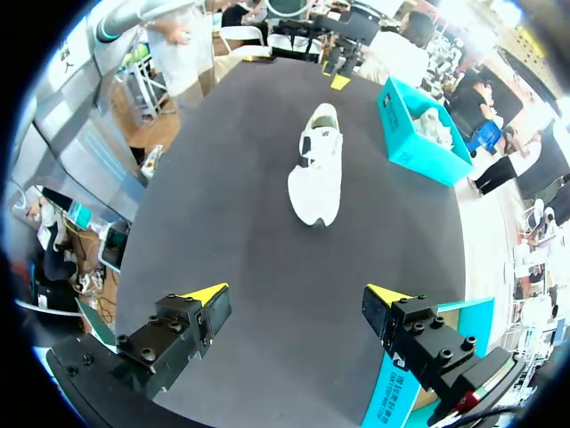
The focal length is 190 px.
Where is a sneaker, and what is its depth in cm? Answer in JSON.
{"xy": [318, 164], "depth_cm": 35.8}
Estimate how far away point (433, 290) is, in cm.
38.1
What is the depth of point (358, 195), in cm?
44.1
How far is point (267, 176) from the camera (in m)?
0.424
